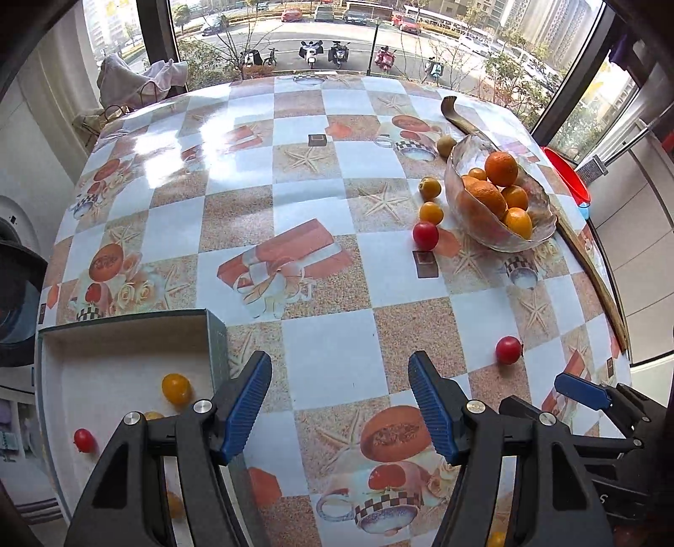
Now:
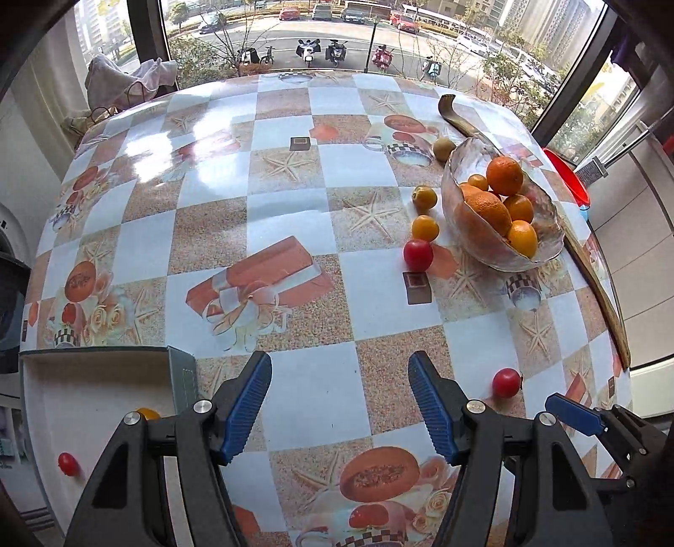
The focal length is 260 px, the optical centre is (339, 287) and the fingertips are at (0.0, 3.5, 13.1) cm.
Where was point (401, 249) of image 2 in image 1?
[410, 231]
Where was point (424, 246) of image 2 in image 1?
[431, 228]
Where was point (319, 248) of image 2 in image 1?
[339, 229]
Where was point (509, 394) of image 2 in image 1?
[510, 360]
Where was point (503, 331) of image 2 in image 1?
[503, 305]
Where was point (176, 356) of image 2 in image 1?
[213, 320]
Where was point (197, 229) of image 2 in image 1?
[226, 213]
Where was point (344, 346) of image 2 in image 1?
[363, 312]
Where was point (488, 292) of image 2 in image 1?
[488, 270]
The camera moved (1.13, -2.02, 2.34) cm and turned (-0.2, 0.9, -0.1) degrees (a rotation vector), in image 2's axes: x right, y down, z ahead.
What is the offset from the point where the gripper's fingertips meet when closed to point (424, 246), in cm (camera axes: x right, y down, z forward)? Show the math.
In image 1: (431, 228)
Lens distortion: too large to triangulate
Depth ~ 17.6 cm
Right of the camera ~ 6.0 cm
Down from the camera ~ -2.9 cm
From the fingertips = (right, down, depth) - fingertips = (6.0, -2.9, 17.6) - (0.0, 3.5, 13.1) = (6.0, -6.4, 4.5) cm
Would the fingertips close on that exact spot? no
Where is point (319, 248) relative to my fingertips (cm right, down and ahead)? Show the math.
In image 1: (339, 229)
Lens distortion: too large to triangulate
Depth ~ 18.7 cm
Right of the camera = (x - centre x) * depth / focal length = (319 - 339) * 18.7 / 260 = -1.4 cm
Down from the camera = (y - centre y) * depth / focal length = (248 - 287) * 18.7 / 260 = -2.8 cm
From the fingertips = (right, down, depth) - fingertips = (-1.4, -2.8, 18.7) - (0.0, 3.5, 13.1) = (-1.4, -6.3, 5.6) cm
Would the fingertips close on that exact spot? no
